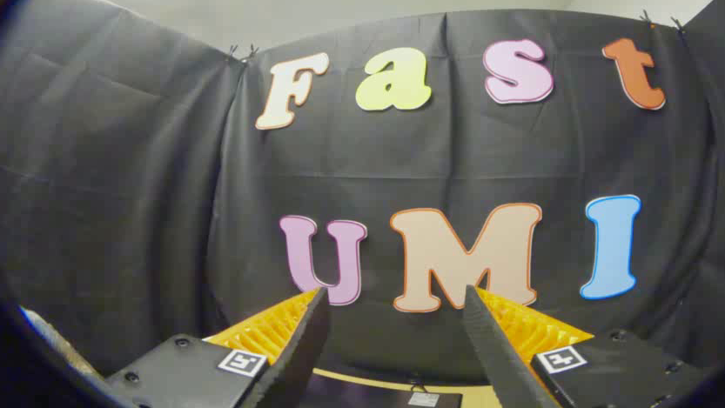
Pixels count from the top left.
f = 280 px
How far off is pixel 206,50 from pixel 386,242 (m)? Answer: 1.142 metres
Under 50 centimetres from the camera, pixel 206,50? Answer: nope
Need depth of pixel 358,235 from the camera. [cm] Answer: 76.6 centimetres
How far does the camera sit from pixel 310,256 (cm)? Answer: 84.1 centimetres
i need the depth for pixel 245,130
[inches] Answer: 39.3 inches
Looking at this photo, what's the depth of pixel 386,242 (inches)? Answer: 28.8 inches
